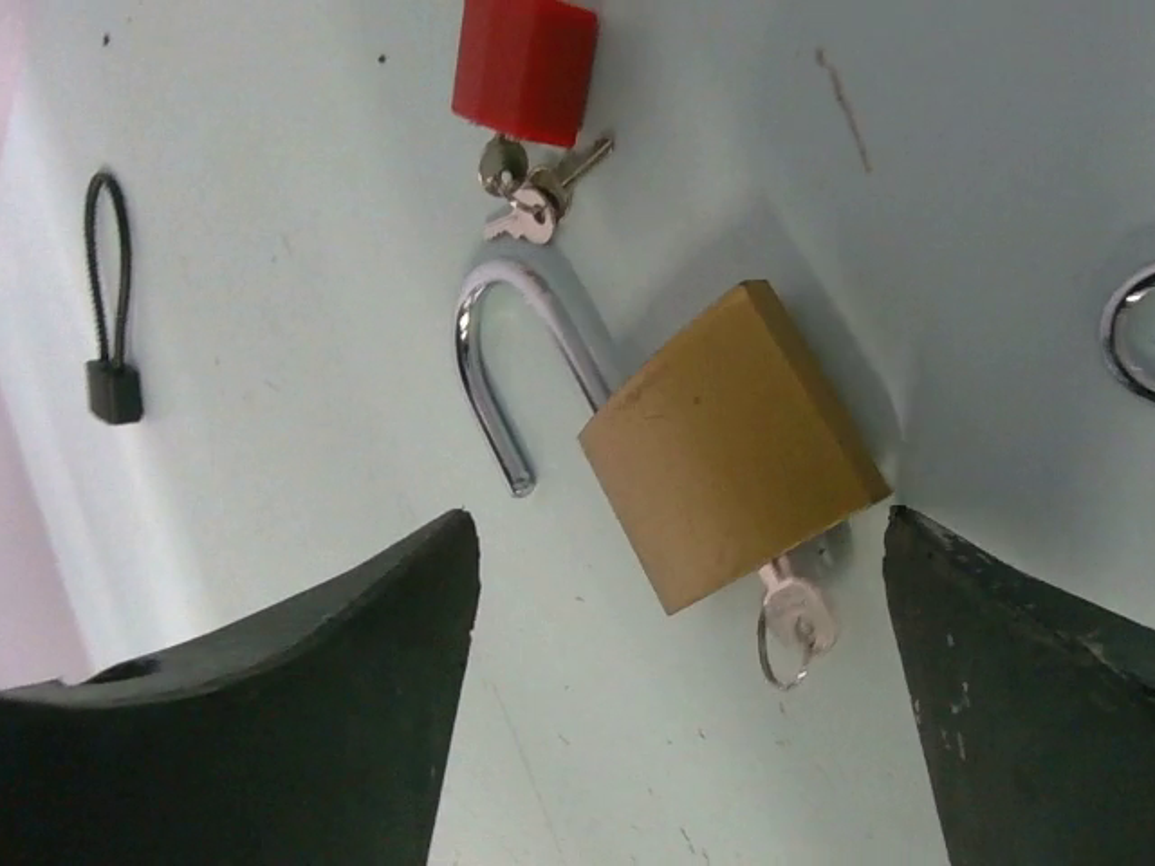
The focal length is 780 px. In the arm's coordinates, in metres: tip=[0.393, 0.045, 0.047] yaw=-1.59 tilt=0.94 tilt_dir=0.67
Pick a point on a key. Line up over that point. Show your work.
Key: at (527, 224)
Spot straight below the gripper: (732, 507)
Offset right in the image ≈ -0.076 m
Offset up in the image ≈ 0.060 m
Image right, in the arm's axes = (cos(yaw), sin(yaw)) = (cos(-1.59), sin(-1.59)) = (-0.019, -1.000)
Image up, in the arm's axes = (-sin(yaw), cos(yaw)) = (1.000, -0.019)
Move = offset right × image right + offset up × image up = -0.076 × (-0.019, -1.000) + 0.060 × (1.000, -0.019) = (0.061, 0.075) m
Goal = tip + move = (0.393, 0.045) + (0.061, 0.075) = (0.454, 0.120) m
Distance to move = √(0.061² + 0.075²) = 0.097 m
Lined up before moving (within 0.02 m)? 0.097 ≥ 0.02, so no
